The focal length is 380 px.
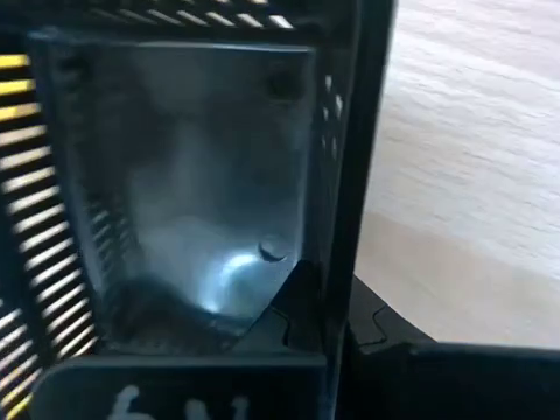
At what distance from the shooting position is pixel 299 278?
91 mm

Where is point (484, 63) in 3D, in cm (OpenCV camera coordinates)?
(7.7, -5.5, 14.1)

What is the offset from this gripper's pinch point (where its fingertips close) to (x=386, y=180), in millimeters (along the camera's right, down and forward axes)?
(36, -32, 53)

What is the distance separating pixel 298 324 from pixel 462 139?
11.8cm

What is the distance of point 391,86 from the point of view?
6.01 inches

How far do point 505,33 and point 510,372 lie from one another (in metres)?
0.14

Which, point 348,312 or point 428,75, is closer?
point 348,312

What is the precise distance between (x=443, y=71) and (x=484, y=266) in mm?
82

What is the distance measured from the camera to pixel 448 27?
14.2 centimetres

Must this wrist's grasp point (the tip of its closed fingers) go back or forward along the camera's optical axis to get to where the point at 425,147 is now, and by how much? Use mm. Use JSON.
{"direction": "forward", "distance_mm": 46}

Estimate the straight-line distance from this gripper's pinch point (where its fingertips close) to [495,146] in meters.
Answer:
0.10

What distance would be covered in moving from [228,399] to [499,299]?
0.16 meters

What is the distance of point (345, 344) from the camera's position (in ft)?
0.23

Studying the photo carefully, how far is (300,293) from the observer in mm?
81

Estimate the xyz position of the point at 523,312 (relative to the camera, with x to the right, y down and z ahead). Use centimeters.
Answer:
(10.3, 4.3, 15.9)

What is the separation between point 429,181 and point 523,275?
0.181 ft

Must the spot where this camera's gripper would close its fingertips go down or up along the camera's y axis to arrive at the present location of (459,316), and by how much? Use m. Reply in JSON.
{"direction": "down", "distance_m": 0.028}

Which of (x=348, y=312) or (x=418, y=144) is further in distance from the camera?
(x=418, y=144)

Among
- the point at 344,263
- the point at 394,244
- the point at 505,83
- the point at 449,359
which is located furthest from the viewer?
the point at 394,244

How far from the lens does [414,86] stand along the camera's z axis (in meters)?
0.15

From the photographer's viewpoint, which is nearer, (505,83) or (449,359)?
(449,359)

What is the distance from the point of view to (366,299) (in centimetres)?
7.8

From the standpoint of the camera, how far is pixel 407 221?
16.3 cm

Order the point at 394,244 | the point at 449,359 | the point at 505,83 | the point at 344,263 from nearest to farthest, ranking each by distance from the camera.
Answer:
the point at 449,359
the point at 344,263
the point at 505,83
the point at 394,244

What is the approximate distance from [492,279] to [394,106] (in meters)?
0.08

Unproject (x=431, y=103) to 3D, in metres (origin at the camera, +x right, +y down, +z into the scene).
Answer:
(0.060, -0.043, 0.150)

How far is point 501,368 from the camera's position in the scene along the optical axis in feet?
0.11
